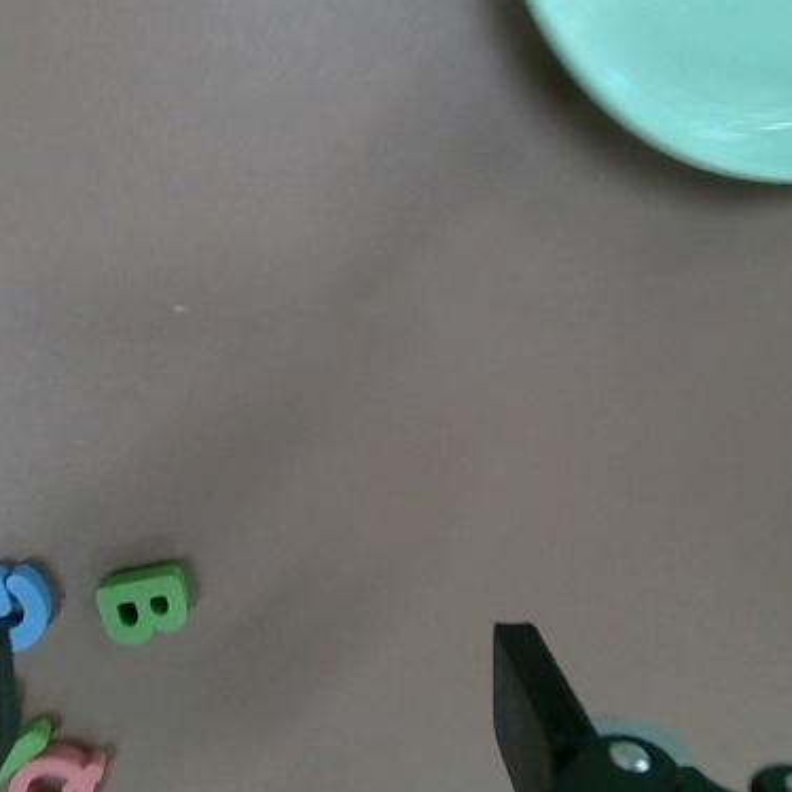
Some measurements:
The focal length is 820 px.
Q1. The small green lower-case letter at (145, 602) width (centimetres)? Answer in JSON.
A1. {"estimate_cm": 3.2}

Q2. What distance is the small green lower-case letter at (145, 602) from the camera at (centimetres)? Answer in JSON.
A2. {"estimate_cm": 29.5}

